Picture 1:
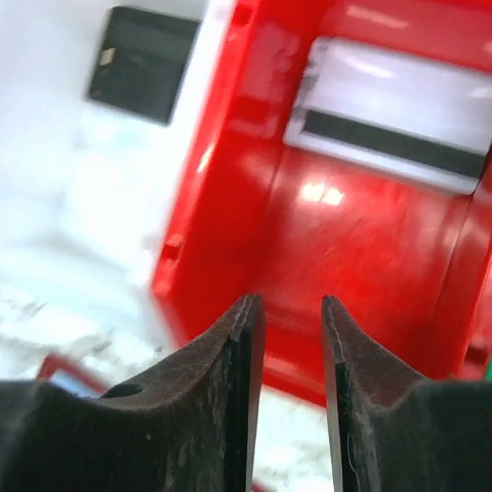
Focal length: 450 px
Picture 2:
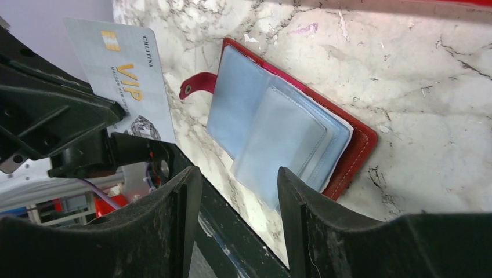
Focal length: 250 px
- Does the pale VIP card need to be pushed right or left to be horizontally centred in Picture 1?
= left
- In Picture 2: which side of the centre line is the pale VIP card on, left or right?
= left
